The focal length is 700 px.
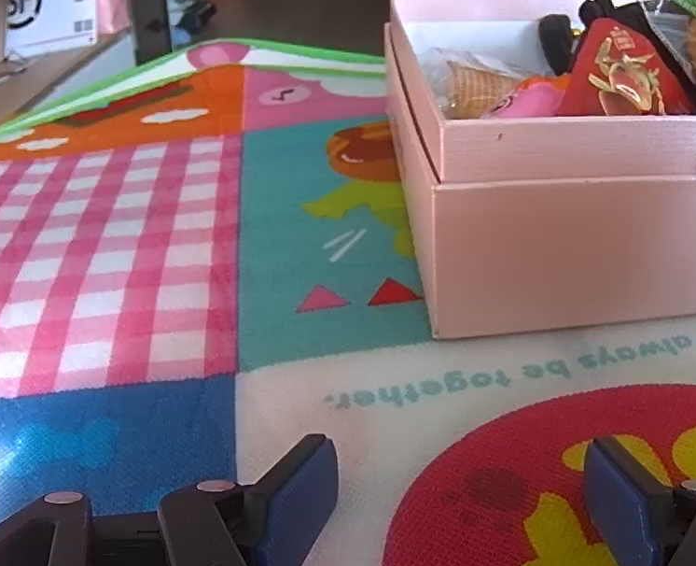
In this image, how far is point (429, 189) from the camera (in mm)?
188

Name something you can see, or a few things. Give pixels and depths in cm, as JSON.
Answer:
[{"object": "colourful play mat", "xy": [79, 232], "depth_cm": 28.7}, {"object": "pink box", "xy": [687, 241], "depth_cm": 19.2}, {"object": "red packet", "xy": [626, 68], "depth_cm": 21.2}, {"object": "ice-cream cone toy", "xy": [467, 82], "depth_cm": 28.6}]

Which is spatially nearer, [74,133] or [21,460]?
[21,460]

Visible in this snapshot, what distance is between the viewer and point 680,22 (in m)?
0.234

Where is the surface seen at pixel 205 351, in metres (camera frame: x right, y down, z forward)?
(-0.045, 0.021, 0.215)

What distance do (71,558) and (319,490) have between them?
0.061m

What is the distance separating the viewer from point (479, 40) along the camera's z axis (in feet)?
1.116

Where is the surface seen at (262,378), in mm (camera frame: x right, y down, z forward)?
(-25, 28, 203)

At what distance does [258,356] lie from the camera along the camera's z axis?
0.691 ft

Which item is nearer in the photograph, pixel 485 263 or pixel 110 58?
pixel 485 263

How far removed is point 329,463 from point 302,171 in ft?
0.660

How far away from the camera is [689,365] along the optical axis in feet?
0.619

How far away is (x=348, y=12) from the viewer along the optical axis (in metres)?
3.018

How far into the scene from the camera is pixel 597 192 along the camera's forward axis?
0.183 m

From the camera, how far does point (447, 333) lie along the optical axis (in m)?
0.206

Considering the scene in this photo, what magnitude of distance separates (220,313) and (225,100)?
0.225 metres

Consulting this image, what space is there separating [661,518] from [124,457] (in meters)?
0.138

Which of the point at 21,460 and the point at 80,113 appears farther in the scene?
the point at 80,113
